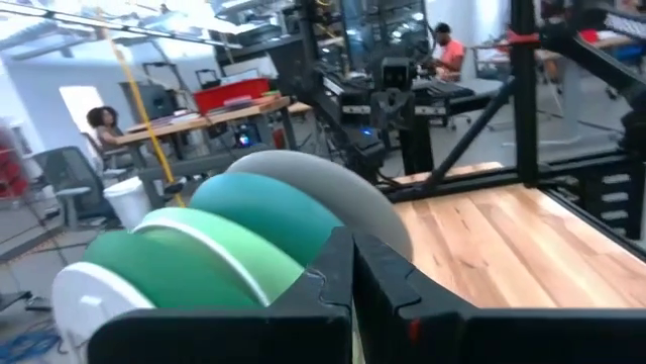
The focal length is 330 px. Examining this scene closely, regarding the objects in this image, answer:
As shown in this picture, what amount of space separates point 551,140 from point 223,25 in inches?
188.39

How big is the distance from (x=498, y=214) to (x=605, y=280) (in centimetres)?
22.7

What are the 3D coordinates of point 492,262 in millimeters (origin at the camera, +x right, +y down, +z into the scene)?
(260, 120, 508)

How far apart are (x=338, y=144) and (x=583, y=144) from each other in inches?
125.90

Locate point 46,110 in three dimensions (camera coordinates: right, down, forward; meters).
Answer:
(-3.900, -1.044, 4.519)

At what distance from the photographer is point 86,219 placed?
2793 mm

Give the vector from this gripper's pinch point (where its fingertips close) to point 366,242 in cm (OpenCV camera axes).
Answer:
(0.1, -0.3, -1.8)

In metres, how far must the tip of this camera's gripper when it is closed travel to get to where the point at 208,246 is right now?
0.160

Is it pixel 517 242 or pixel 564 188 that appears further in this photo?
pixel 564 188

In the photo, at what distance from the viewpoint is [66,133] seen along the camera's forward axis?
463.6 centimetres

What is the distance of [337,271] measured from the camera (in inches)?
2.84

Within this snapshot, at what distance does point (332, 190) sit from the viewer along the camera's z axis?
1.097ft

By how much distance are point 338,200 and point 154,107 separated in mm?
4550

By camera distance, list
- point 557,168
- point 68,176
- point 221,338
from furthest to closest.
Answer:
point 68,176, point 557,168, point 221,338

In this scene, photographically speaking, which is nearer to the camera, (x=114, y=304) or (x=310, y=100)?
(x=114, y=304)

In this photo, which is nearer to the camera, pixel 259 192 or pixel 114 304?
pixel 114 304

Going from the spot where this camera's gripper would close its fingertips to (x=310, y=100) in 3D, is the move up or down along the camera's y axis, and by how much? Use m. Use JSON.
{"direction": "up", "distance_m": 0.235}

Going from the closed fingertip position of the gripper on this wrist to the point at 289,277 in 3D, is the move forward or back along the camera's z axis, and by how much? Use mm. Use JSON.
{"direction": "forward", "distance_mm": 125}

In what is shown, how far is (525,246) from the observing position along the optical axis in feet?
1.723

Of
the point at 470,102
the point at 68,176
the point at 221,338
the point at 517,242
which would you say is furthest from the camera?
the point at 68,176

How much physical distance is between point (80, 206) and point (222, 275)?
327.5cm

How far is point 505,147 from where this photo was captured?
123.36 inches

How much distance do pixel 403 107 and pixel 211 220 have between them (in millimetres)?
393

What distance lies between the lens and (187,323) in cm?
3.5

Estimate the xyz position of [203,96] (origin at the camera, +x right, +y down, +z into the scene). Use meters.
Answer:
(-0.966, -0.701, 2.572)

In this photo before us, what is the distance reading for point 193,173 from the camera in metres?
2.585

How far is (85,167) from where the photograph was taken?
9.562 feet
